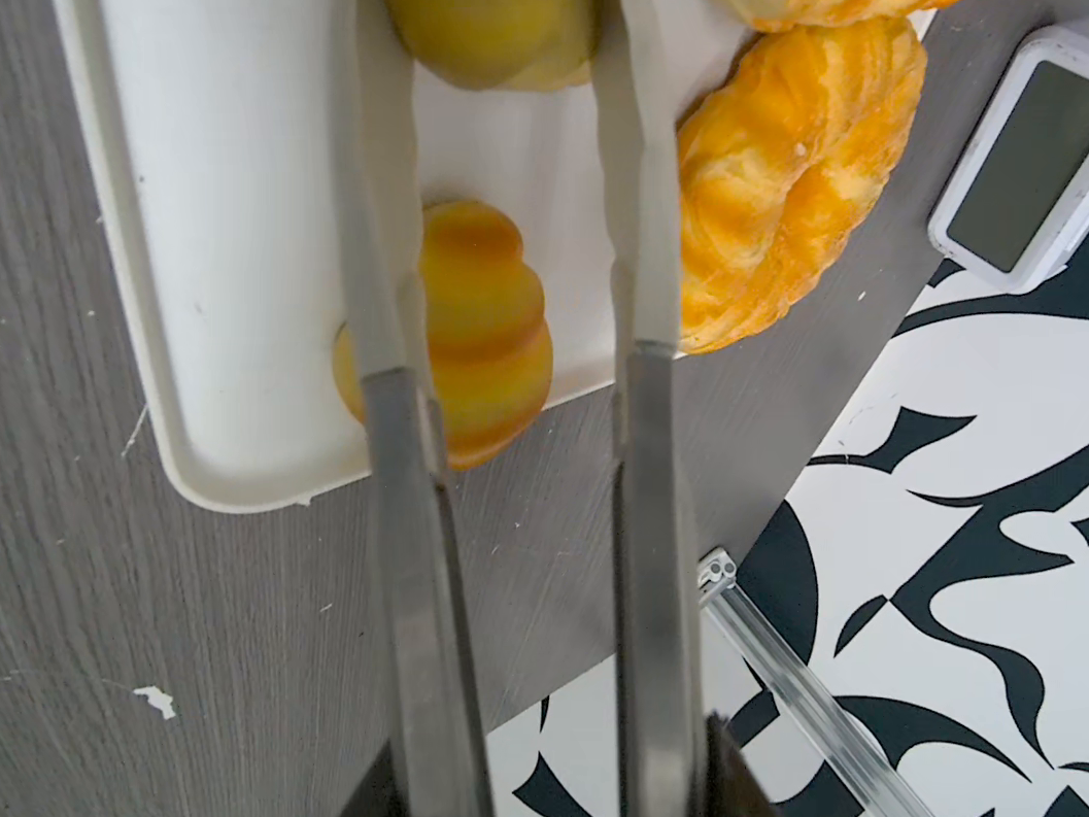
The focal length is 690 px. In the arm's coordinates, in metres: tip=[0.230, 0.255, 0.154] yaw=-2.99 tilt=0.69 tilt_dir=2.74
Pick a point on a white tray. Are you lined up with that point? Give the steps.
White tray: pixel (212, 172)
Where the gripper would land if it went straight down: (221, 222)
Error right in the picture ≈ 0.002 m
Error up in the picture ≈ 0.013 m
Picture right, in the arm's axes = (cos(yaw), sin(yaw)) = (cos(-2.99), sin(-2.99)) = (-0.989, -0.151)
Picture up, in the arm's axes = (-sin(yaw), cos(yaw)) = (0.151, -0.989)
Move = error right * picture right + error up * picture up = 0.002 * (-0.989, -0.151) + 0.013 * (0.151, -0.989) = (0.000, -0.013) m
New position = tip + move = (0.230, 0.255) + (0.000, -0.013) = (0.230, 0.242) m
Distance to move = sqrt(0.000^2 + (-0.013)^2) = 0.013 m
Lined up (within 0.02 m)? 0.013 < 0.02, so yes
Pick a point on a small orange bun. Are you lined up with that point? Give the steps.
Small orange bun: pixel (485, 332)
Where the gripper would land if it went straight down: (221, 222)
Error right in the picture ≈ 0.050 m
Error up in the picture ≈ -0.034 m
Picture right, in the arm's axes = (cos(yaw), sin(yaw)) = (cos(-2.99), sin(-2.99)) = (-0.989, -0.151)
Picture up, in the arm's axes = (-sin(yaw), cos(yaw)) = (0.151, -0.989)
Move = error right * picture right + error up * picture up = 0.050 * (-0.989, -0.151) + (-0.034) * (0.151, -0.989) = (-0.055, 0.026) m
New position = tip + move = (0.230, 0.255) + (-0.055, 0.026) = (0.175, 0.281) m
Distance to move = sqrt((-0.055)^2 + 0.026^2) = 0.061 m
Lined up (within 0.02 m)? 0.061 >= 0.02, so no
